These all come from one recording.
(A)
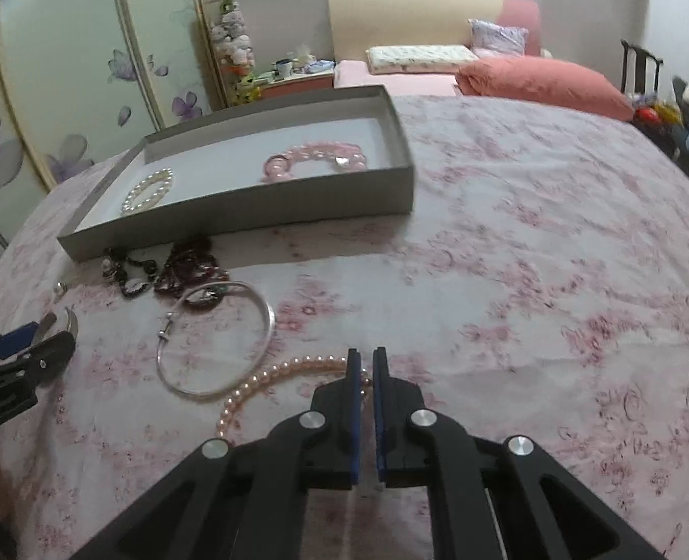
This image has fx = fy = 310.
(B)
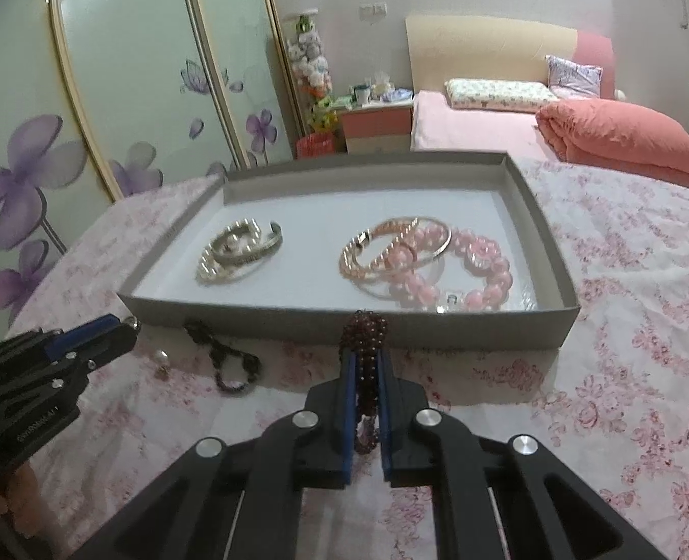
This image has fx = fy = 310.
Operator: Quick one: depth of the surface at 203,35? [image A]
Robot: 58.5 inches.
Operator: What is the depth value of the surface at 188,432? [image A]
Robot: 4.7 inches.
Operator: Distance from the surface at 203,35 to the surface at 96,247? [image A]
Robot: 86.7 inches.
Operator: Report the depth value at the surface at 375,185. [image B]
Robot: 12.1 inches.
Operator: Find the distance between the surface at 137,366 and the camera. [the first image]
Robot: 5.8 inches.
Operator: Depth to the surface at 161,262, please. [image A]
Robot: 7.9 inches.
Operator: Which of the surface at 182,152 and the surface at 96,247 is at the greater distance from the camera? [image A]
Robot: The surface at 182,152.
